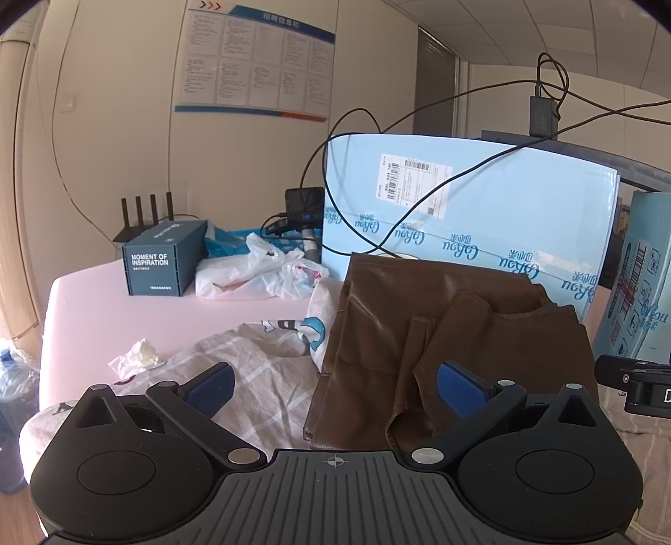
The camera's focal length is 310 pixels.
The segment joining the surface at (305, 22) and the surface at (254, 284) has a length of 220.6 cm.
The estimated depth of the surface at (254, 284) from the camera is 50.1 cm.
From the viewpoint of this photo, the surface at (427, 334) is 25.8 cm away.
